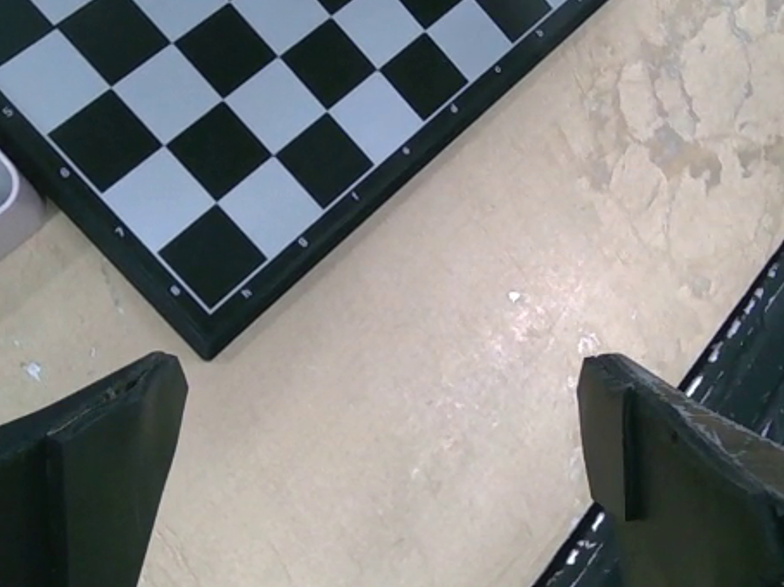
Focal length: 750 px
Is the board located at (227, 9) leftwards compared to the claw?
a. Yes b. No
a.

how much further does the gripper need to advance to be level with the board located at (227, 9)
a. 631 mm b. 364 mm c. 121 mm d. 210 mm
d.

